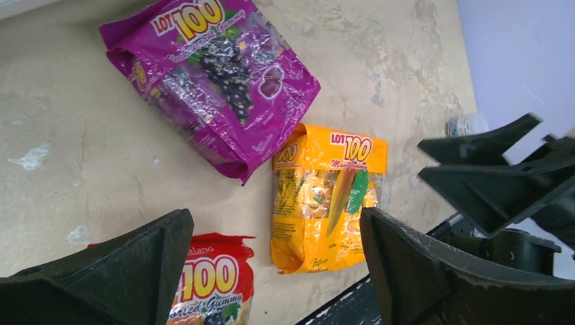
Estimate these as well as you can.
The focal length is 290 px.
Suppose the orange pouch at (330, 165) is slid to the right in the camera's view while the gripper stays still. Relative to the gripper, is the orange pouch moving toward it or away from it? away from it
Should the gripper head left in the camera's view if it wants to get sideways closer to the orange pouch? no
